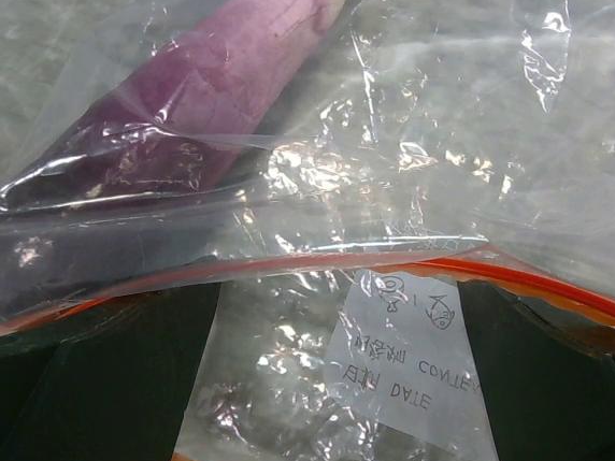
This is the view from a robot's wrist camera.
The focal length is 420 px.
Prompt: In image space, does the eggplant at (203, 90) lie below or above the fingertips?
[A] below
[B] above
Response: [B]

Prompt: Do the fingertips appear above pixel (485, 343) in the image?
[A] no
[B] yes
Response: [B]

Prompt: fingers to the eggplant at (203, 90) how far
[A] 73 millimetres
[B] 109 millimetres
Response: [A]

